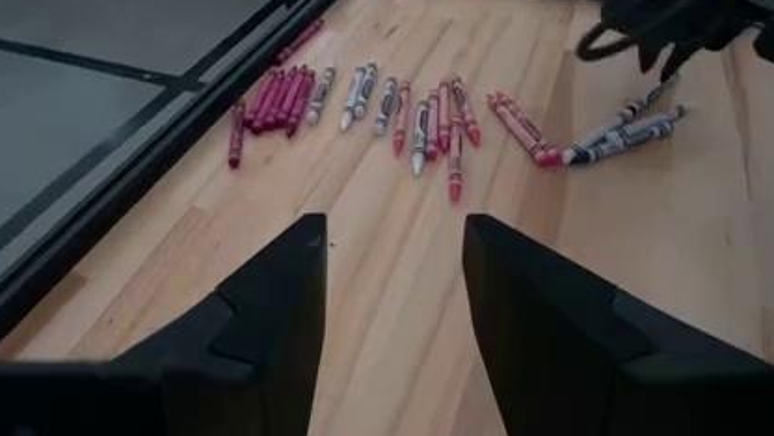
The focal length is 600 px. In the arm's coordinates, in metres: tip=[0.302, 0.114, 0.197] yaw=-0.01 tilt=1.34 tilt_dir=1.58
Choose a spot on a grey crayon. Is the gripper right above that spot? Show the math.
Grey crayon: pixel (330, 71)
Spot straight below the gripper: below the image
Offset right in the image ~ -0.041 m
Offset up in the image ~ 0.408 m
Image right, in the arm's axes = (cos(yaw), sin(yaw)) = (cos(-0.01), sin(-0.01)) = (1.000, -0.010)
Image up, in the arm's axes = (-sin(yaw), cos(yaw)) = (0.010, 1.000)
Move = offset right * image right + offset up * image up = -0.041 * (1.000, -0.010) + 0.408 * (0.010, 1.000) = (-0.037, 0.408) m
Goal = tip + move = (0.302, 0.114) + (-0.037, 0.408) = (0.265, 0.522) m
Distance to move = sqrt((-0.037)**2 + 0.408**2) = 0.410 m
Lined up (within 0.02 m)? 0.410 >= 0.02, so no
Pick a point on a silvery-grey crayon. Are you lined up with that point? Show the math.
Silvery-grey crayon: pixel (391, 81)
Spot straight below the gripper: below the image
Offset right in the image ~ 0.013 m
Offset up in the image ~ 0.385 m
Image right, in the arm's axes = (cos(yaw), sin(yaw)) = (cos(-0.01), sin(-0.01)) = (1.000, -0.010)
Image up, in the arm's axes = (-sin(yaw), cos(yaw)) = (0.010, 1.000)
Move = offset right * image right + offset up * image up = 0.013 * (1.000, -0.010) + 0.385 * (0.010, 1.000) = (0.017, 0.385) m
Goal = tip + move = (0.302, 0.114) + (0.017, 0.385) = (0.319, 0.499) m
Distance to move = sqrt(0.017**2 + 0.385**2) = 0.385 m
Lined up (within 0.02 m)? 0.385 >= 0.02, so no
